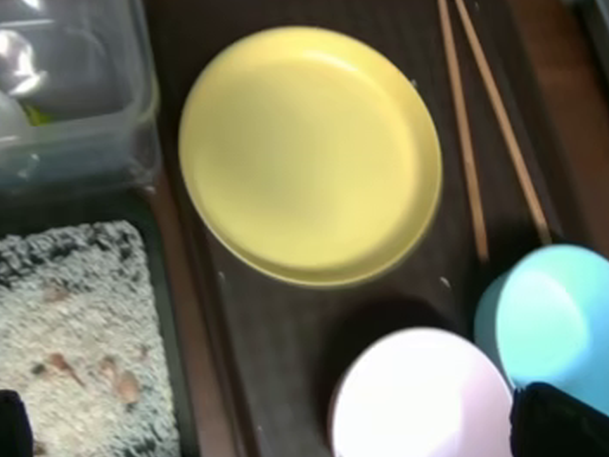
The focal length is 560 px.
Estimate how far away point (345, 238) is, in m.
0.392
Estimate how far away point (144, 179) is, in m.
0.373
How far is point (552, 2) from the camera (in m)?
0.490
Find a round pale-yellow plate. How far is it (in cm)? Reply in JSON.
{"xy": [308, 139], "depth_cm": 40.4}
